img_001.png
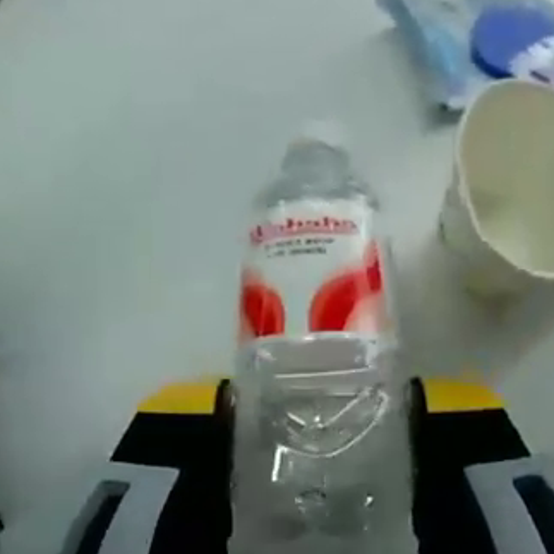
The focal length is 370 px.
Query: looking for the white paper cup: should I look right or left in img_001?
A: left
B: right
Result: B
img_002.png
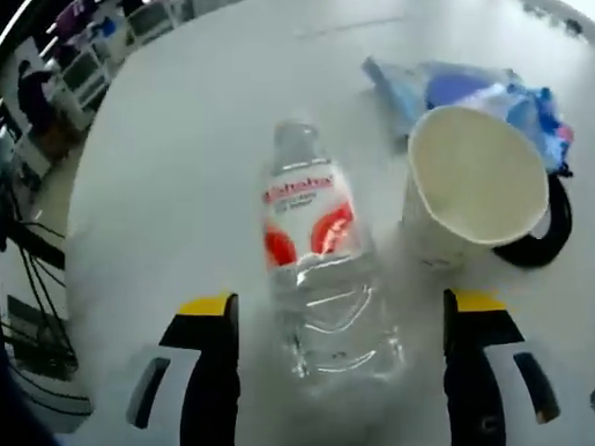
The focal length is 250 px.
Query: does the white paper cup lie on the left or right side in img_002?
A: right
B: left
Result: A
